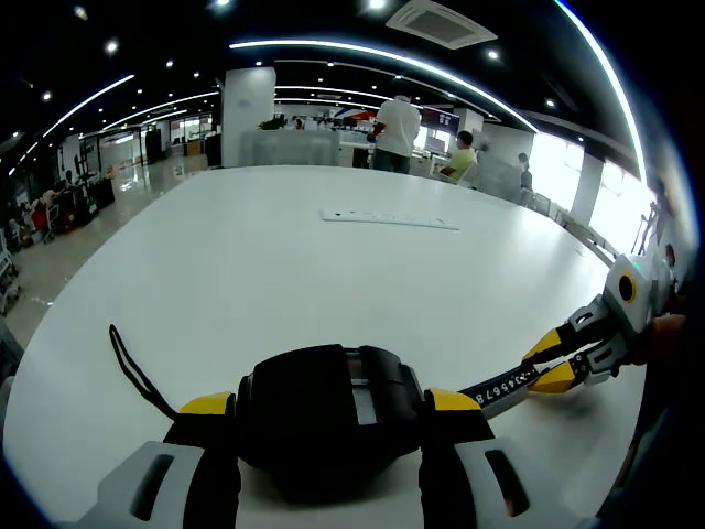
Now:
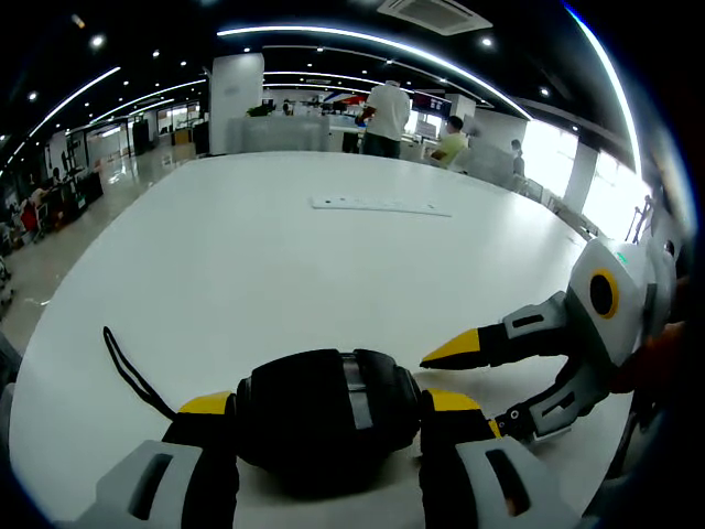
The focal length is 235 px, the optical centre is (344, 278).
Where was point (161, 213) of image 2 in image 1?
[172, 219]
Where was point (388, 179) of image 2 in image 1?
[397, 193]
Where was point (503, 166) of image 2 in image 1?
[511, 181]
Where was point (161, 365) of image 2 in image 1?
[164, 366]
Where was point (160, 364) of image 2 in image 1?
[163, 364]
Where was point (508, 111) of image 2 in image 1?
[515, 125]
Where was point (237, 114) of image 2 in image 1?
[249, 127]
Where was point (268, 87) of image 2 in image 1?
[279, 101]
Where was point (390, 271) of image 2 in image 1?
[398, 282]
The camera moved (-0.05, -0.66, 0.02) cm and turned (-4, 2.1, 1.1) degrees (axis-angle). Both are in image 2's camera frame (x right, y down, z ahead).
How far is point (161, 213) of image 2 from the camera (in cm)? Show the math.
Match in image 1: (172, 219)
Lens distortion: too large to triangulate
Estimated depth ~ 34.7 cm
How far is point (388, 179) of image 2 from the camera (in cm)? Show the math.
Match in image 1: (397, 193)
Lens distortion: too large to triangulate
Estimated depth ~ 56.6 cm
